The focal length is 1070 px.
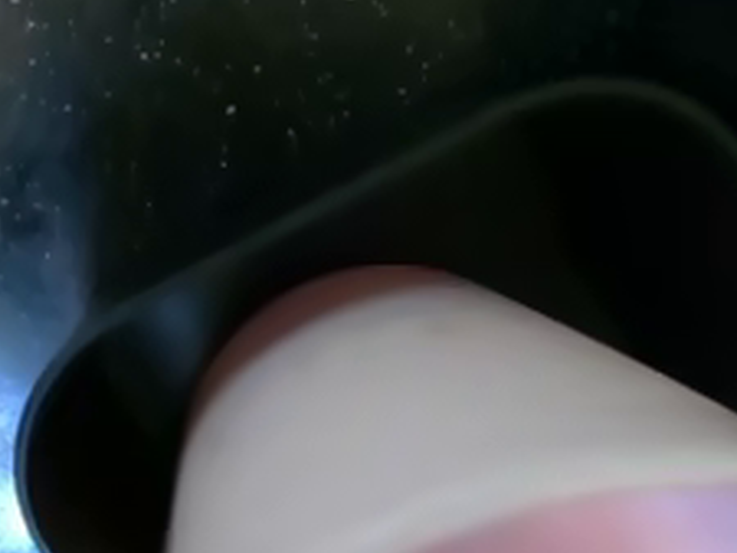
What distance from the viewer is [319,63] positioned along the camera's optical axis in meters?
0.155

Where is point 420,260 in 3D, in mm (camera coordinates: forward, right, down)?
(165, 7, -2)

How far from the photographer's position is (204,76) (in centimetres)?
15.1

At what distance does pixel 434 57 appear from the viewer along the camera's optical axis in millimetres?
160

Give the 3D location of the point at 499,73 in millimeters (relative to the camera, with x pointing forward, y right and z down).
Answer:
(164, 18, -29)

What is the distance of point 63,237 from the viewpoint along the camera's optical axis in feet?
0.495

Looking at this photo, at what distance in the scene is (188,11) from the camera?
0.487ft

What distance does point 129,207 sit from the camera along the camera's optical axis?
153 mm

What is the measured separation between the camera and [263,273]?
159 millimetres

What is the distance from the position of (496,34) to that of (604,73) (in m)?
0.018

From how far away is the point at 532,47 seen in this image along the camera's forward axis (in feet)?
0.538

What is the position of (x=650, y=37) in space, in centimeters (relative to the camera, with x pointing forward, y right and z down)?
(16.9, 3.9, -3.4)

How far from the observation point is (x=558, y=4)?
16.3 cm

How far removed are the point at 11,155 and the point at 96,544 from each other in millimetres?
63

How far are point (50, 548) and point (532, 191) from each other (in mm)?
91
